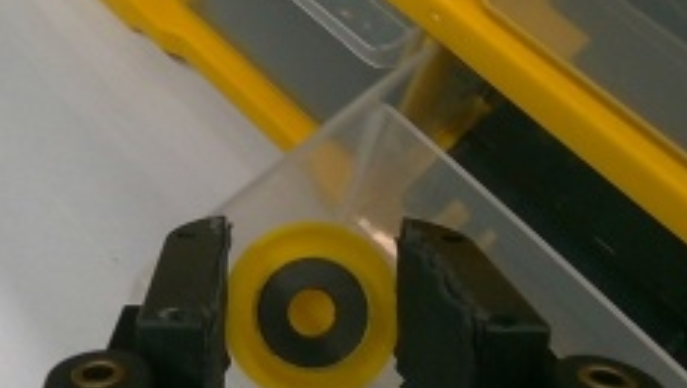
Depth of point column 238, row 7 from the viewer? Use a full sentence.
Judging by eye, point column 238, row 7 is 0.237 m from the camera.
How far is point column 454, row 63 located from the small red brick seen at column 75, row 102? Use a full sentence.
This photo doesn't show any small red brick.
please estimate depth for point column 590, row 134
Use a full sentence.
Point column 590, row 134 is at a depth of 0.152 m.
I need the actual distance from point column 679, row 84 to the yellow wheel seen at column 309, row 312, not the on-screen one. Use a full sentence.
The distance separating point column 679, row 84 and the yellow wheel seen at column 309, row 312 is roughly 0.092 m.
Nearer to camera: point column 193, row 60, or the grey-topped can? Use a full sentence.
No grey-topped can in view, so I can't say.
